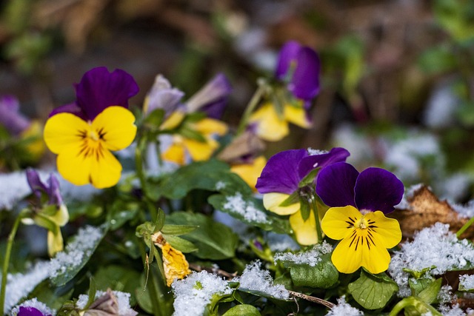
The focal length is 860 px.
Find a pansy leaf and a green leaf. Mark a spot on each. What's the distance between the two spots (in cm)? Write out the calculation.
Pansy leaf: at (249, 212), depth ≈ 29.8 cm
Green leaf: at (203, 180), depth ≈ 31.6 cm
Gap in the image plane ≈ 2.0 cm
Depth gap = 31.6 − 29.8 = 1.8 cm
Straight-line distance = √(gap in the image plane² + depth gap²) = √(2.0² + 1.8²) = 2.7 cm
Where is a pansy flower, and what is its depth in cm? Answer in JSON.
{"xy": [93, 128], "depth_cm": 29.1}
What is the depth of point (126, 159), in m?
0.366
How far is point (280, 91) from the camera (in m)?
0.370
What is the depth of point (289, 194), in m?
0.289
